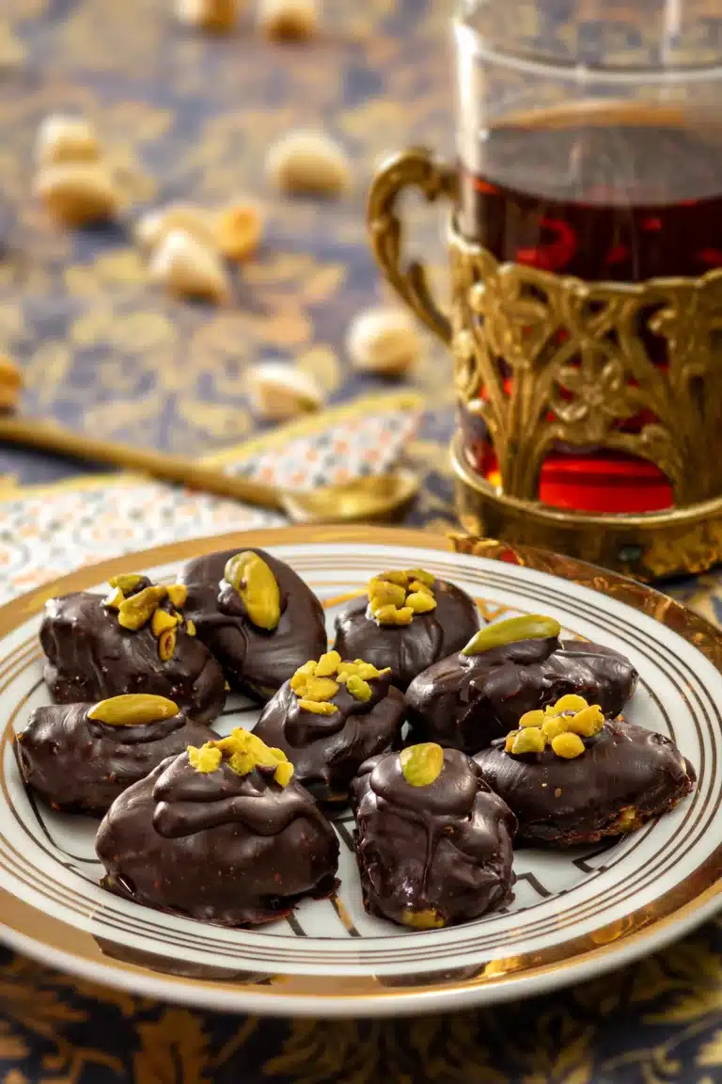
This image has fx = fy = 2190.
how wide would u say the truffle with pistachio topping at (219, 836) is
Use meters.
0.04
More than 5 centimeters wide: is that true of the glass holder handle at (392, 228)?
no
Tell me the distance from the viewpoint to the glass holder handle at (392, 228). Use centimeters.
51
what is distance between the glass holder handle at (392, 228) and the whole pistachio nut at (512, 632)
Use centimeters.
14
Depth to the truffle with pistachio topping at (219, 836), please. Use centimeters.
36
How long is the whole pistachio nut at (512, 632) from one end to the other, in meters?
0.02
